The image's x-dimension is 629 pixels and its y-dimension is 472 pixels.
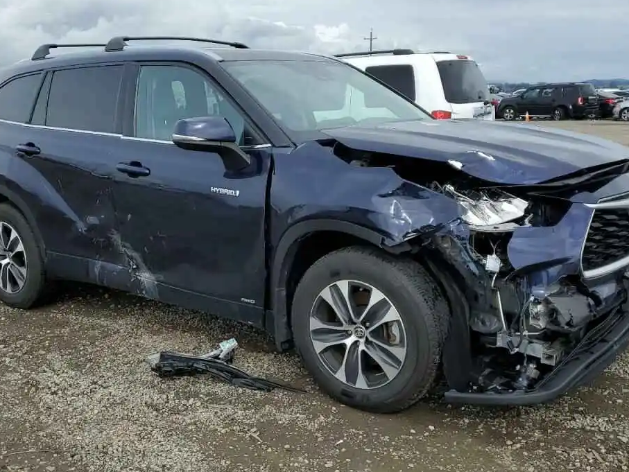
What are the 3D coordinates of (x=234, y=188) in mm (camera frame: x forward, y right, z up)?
(3607, -418, 251)

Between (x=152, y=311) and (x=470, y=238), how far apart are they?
9.09ft

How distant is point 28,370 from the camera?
402 cm

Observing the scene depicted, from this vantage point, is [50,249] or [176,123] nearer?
[176,123]

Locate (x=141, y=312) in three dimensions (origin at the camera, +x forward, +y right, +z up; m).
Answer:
(4.97, -1.25, -0.55)

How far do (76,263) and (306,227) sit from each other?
1.96 m

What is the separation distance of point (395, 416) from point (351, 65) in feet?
8.63

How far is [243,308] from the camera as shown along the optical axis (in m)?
3.73

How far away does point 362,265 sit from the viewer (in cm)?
319

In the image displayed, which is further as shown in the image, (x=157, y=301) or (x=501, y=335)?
(x=157, y=301)

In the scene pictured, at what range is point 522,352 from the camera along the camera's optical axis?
2966mm

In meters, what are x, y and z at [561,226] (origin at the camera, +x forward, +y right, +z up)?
(2.97, 1.05, 0.04)

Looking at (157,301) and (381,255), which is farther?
(157,301)

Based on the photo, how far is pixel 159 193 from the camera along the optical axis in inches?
154

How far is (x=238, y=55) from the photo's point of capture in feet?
13.6

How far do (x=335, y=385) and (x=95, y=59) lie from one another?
8.68 ft

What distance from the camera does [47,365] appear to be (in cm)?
409

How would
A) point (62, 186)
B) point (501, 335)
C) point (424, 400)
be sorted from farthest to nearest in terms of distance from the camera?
1. point (62, 186)
2. point (424, 400)
3. point (501, 335)

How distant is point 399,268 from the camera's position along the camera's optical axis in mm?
3114

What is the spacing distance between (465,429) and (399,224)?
3.47 feet

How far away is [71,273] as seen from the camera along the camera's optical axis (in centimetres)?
460

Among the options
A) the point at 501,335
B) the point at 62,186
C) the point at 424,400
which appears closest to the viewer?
the point at 501,335

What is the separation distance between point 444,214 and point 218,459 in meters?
1.46
